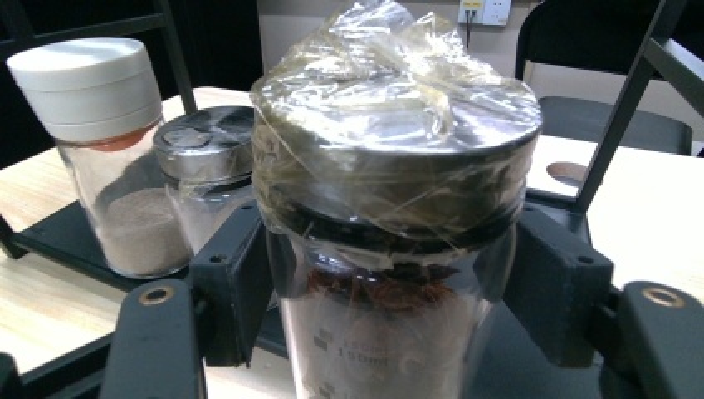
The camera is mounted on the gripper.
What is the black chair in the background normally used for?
Sitting on

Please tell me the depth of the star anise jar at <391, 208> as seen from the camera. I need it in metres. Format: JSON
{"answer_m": 0.053}

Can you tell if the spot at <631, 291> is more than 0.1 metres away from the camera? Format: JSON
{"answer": false}

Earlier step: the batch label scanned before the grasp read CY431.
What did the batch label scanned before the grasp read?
The batch label read CY431.

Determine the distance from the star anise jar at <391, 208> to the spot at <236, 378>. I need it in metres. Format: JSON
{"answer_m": 0.201}

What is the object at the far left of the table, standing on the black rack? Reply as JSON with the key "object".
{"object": "clear jar with a white lid"}

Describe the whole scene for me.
A black two-fingered gripper is around a clear container whose top is wrapped in clear plastic or tape. Behind it to the left, two more clear containers stand on a black rack on a light wooden table. A black chair and a wall socket are visible in the background.

